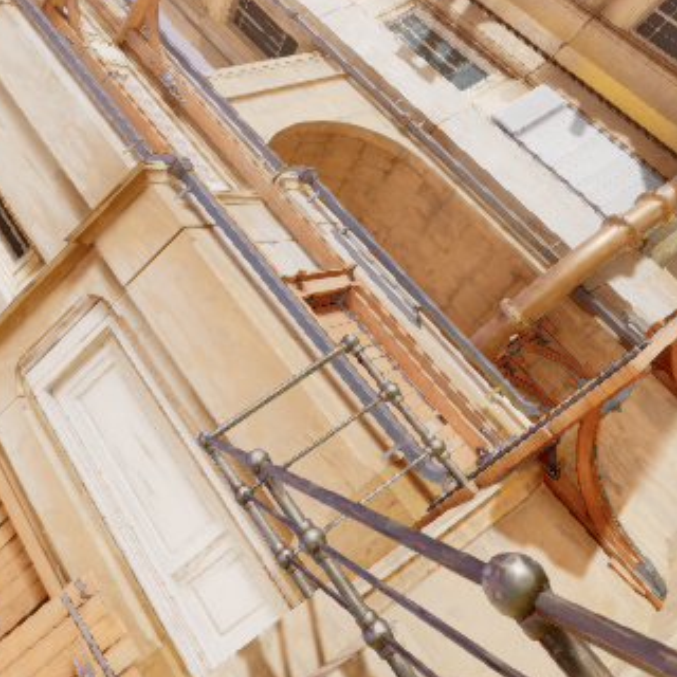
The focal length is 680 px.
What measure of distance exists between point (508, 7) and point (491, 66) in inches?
55.9

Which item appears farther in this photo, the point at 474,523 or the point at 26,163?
the point at 26,163

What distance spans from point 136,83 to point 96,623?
7.86 metres

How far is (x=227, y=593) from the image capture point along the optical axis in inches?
278

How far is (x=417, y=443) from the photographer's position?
286 inches

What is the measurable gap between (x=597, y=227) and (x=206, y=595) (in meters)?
10.1

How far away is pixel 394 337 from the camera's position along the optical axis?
8.71 metres

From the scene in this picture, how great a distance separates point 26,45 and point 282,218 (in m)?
4.24

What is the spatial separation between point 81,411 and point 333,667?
225 inches

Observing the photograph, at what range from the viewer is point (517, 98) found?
15.0 metres

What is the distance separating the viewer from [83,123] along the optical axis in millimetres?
7846

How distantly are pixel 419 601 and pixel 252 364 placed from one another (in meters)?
3.66

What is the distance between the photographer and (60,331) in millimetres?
7712

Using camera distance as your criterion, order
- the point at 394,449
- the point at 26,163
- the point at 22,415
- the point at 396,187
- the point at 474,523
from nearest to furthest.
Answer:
the point at 474,523 < the point at 394,449 < the point at 22,415 < the point at 26,163 < the point at 396,187

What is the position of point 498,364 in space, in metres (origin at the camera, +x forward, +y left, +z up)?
(14.33, -2.98, -0.44)

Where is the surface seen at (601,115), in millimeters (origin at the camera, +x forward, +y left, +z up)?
(14870, -5233, 4659)

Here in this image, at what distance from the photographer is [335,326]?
27.4ft

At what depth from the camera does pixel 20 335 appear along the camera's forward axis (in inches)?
307

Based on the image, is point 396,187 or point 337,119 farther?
point 396,187

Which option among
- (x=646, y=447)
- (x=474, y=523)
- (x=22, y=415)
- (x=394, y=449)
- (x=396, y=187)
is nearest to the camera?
(x=474, y=523)

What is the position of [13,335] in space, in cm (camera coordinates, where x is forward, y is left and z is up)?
(781, 403, 3)

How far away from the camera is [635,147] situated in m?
14.6

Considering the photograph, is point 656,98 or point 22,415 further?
point 656,98
